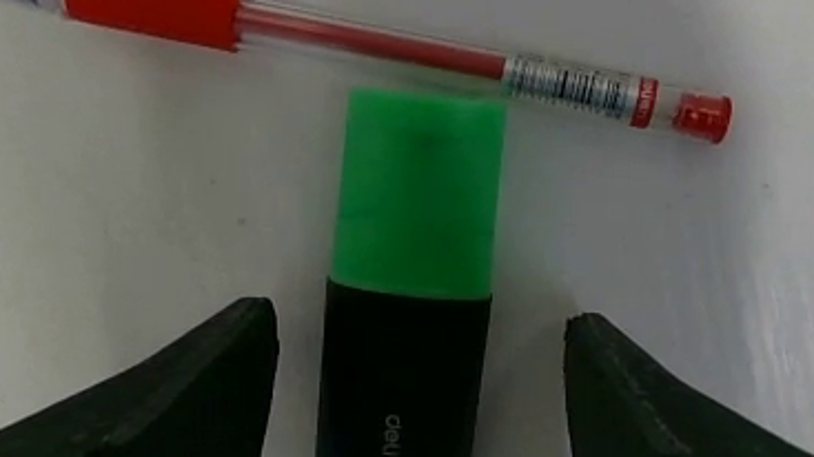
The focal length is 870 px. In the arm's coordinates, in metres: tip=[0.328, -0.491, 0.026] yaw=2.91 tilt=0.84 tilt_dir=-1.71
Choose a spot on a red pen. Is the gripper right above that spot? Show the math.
Red pen: at (296, 23)
Where the gripper would land: (414, 327)
Error right in the image ≈ -0.021 m
Error up in the image ≈ 0.051 m
Image right, in the arm's axes = (cos(yaw), sin(yaw)) = (cos(2.91), sin(2.91)) = (-0.973, 0.230)
Image up, in the arm's axes = (-sin(yaw), cos(yaw)) = (-0.230, -0.973)
Move = error right · image right + error up · image up = -0.021 · (-0.973, 0.230) + 0.051 · (-0.230, -0.973) = (0.009, -0.054) m
Goal = tip + move = (0.328, -0.491) + (0.009, -0.054) = (0.337, -0.545) m
Distance to move = √(0.009² + (-0.054)²) = 0.055 m
Lined up (within 0.02 m)? 0.055 ≥ 0.02, so no
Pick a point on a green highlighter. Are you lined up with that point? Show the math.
Green highlighter: at (402, 422)
Where the gripper would land: (414, 327)
Error right in the image ≈ -0.001 m
Error up in the image ≈ -0.014 m
Image right, in the arm's axes = (cos(yaw), sin(yaw)) = (cos(2.91), sin(2.91)) = (-0.973, 0.230)
Image up, in the arm's axes = (-sin(yaw), cos(yaw)) = (-0.230, -0.973)
Move = error right · image right + error up · image up = -0.001 · (-0.973, 0.230) + (-0.014) · (-0.230, -0.973) = (0.004, 0.013) m
Goal = tip + move = (0.328, -0.491) + (0.004, 0.013) = (0.332, -0.478) m
Distance to move = √(0.004² + 0.013²) = 0.014 m
Lined up (within 0.02 m)? 0.014 < 0.02, so yes
